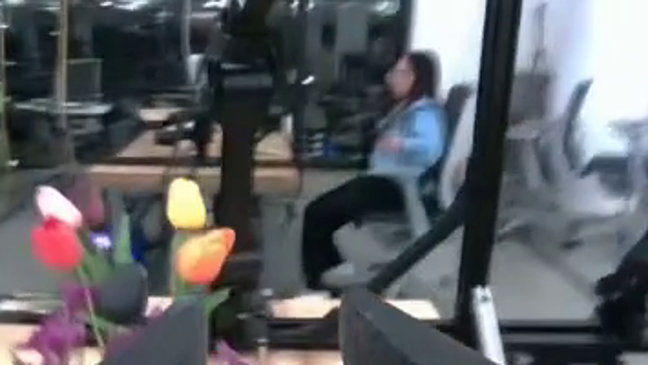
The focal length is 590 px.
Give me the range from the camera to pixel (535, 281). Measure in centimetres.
362.7 cm
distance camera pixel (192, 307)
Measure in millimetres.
95 mm
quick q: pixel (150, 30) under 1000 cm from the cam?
yes
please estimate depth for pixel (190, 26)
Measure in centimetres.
478.0 cm
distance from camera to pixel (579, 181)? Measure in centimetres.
453.0 cm
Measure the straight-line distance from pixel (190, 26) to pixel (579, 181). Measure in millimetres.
3152 mm
